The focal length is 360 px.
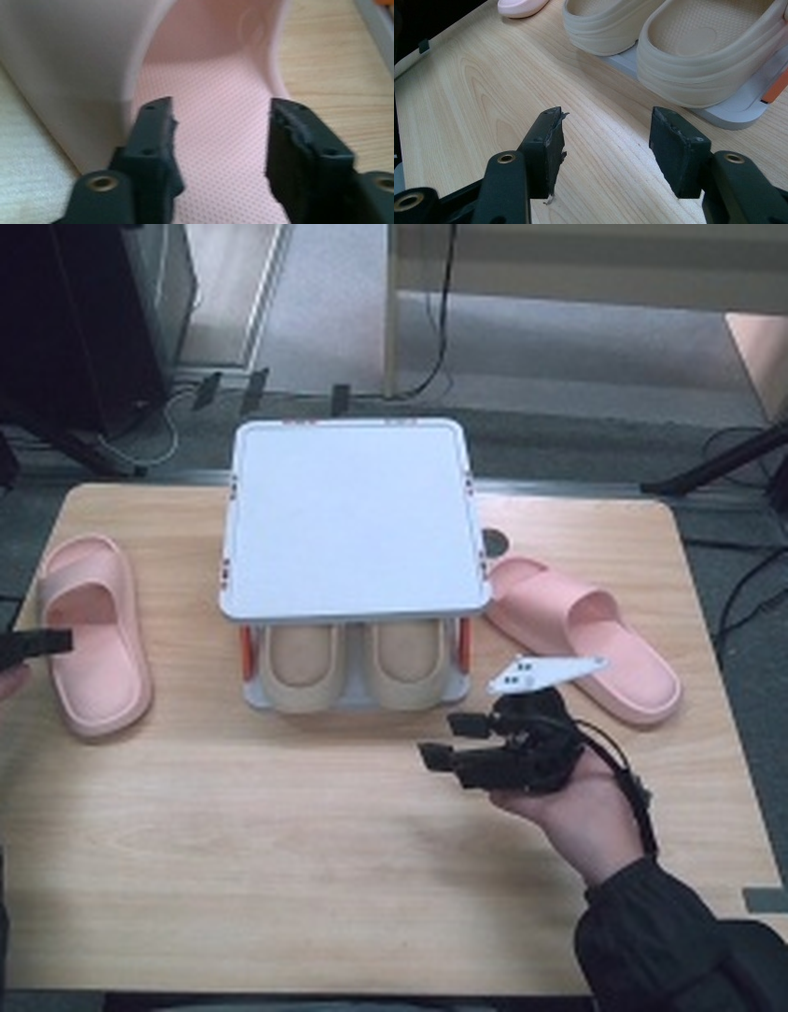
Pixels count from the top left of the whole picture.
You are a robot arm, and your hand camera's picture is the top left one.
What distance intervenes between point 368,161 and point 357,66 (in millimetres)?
66

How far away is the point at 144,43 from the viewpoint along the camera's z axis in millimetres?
101

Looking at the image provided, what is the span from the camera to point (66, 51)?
11.4 centimetres

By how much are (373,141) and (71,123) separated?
0.584 feet

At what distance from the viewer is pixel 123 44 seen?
0.336ft

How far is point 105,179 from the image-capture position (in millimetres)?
73

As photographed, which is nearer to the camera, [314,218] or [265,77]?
[314,218]

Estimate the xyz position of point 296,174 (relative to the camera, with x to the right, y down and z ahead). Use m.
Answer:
(0.024, 0.015, 0.087)

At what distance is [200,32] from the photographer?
0.164 m

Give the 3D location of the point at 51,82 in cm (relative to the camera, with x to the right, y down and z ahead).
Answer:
(-5.1, -1.0, 12.4)

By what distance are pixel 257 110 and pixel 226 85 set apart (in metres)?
0.019

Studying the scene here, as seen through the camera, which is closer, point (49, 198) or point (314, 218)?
point (314, 218)

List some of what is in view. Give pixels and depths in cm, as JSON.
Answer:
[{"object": "pink slipper", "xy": [87, 25], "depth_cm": 10.7}]

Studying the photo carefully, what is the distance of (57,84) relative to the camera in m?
0.122

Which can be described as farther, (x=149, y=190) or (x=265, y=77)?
(x=265, y=77)

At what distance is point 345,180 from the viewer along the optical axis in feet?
0.255

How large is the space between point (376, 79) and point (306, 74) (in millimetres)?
59

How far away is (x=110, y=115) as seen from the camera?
0.097 m
